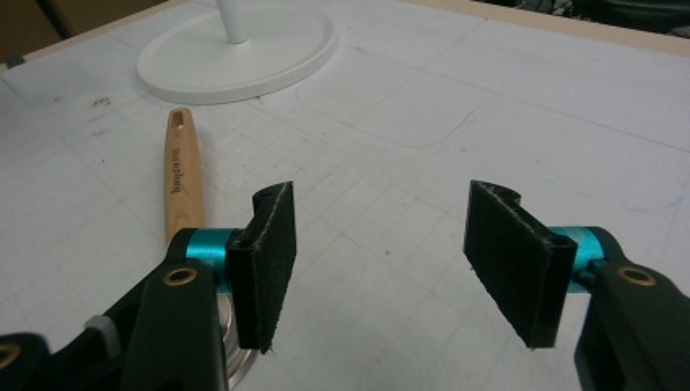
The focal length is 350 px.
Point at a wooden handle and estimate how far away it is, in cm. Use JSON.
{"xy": [181, 175], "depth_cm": 22.0}
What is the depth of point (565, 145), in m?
0.232
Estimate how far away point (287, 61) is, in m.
0.332
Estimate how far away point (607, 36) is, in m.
0.324
